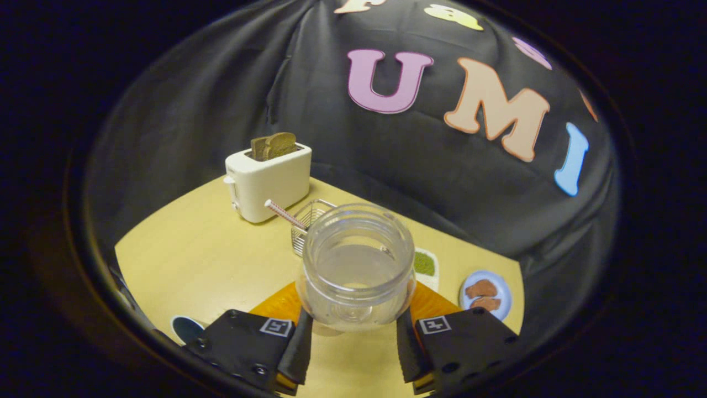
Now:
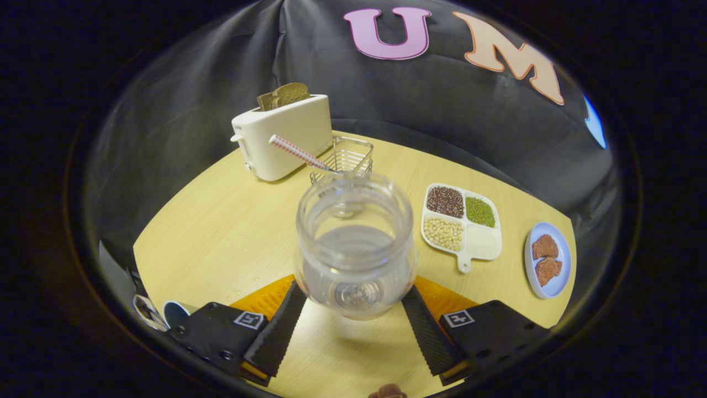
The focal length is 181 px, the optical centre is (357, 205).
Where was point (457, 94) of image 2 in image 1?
[425, 154]
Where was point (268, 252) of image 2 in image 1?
[252, 285]
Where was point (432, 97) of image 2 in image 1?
[403, 155]
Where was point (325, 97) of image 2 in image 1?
[309, 151]
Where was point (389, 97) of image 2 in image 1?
[364, 149]
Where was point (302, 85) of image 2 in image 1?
[292, 136]
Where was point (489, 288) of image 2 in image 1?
hidden
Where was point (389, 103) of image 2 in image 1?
[363, 155]
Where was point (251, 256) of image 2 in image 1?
[237, 286]
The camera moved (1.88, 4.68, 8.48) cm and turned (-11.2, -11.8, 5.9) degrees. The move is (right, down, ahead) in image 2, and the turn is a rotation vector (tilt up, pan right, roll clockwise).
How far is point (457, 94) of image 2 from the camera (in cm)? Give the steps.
In image 1: (425, 154)
Lens distortion: too large to triangulate
Depth by eye ≈ 36.4 cm
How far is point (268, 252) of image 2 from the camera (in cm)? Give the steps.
In image 1: (252, 285)
Lens distortion: too large to triangulate
Depth by eye ≈ 25.9 cm
